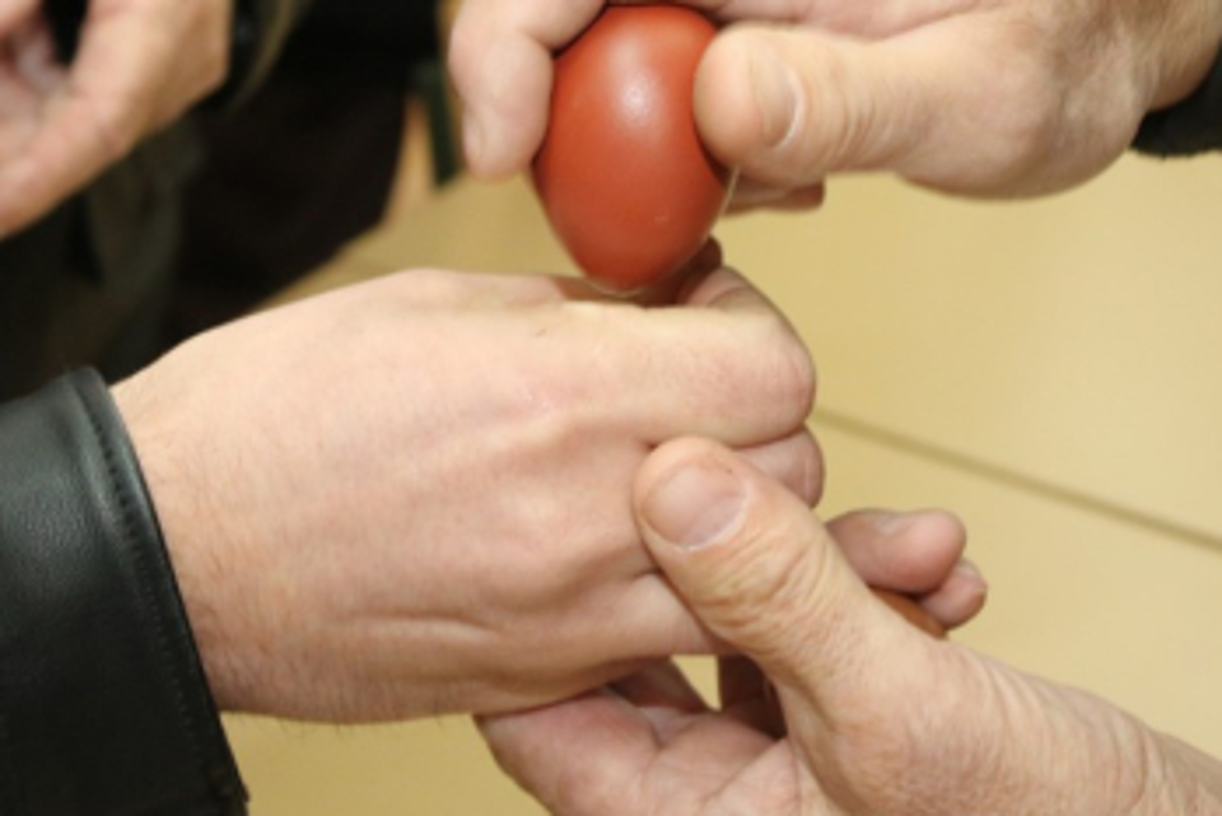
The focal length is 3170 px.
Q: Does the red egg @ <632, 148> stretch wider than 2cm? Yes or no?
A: Yes.
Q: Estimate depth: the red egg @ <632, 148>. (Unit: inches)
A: Roughly 24.4in.
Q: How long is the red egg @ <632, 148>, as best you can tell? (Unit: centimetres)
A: Roughly 5.6cm.
